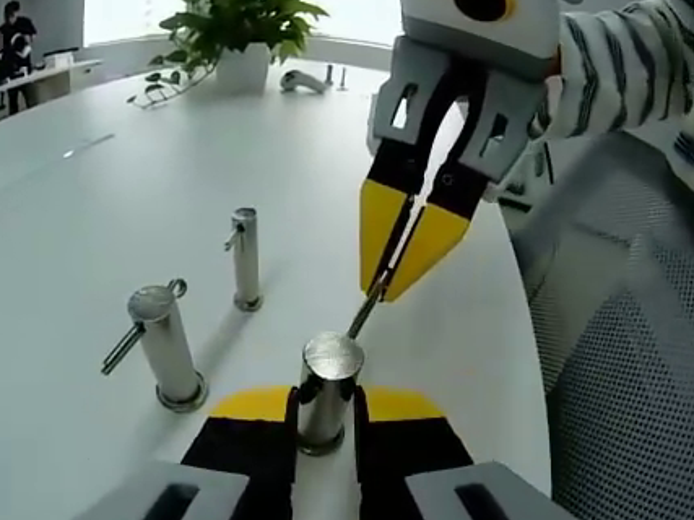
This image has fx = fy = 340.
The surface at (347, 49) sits 80.7 inches from the camera.
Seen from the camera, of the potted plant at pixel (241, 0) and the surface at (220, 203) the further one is the potted plant at pixel (241, 0).
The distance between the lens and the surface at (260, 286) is 8.7 inches.
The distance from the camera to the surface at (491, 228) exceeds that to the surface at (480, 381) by 6.1 inches.
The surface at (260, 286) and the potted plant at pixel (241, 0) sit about 29.3 inches from each other.
